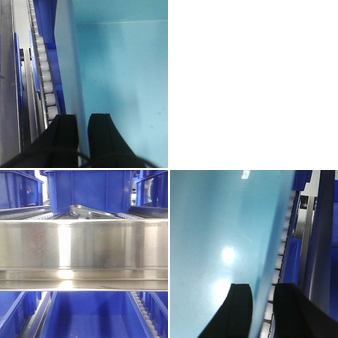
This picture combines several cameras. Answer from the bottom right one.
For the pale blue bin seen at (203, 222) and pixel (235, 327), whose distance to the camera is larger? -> the pale blue bin seen at (203, 222)
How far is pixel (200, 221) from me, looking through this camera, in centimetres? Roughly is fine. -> approx. 24 centimetres
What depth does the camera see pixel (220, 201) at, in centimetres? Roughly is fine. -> approx. 24 centimetres
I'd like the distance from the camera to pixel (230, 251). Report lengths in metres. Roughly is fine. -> approx. 0.23 metres
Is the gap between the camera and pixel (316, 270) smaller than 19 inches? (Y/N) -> Y
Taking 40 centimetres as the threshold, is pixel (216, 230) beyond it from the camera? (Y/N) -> N
